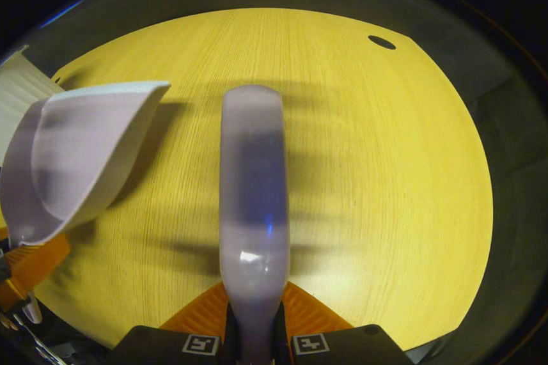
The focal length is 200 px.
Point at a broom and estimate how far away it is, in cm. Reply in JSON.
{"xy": [252, 192], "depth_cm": 9.7}
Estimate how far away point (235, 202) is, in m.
0.098
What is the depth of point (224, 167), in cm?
10.3
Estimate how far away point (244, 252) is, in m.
0.095
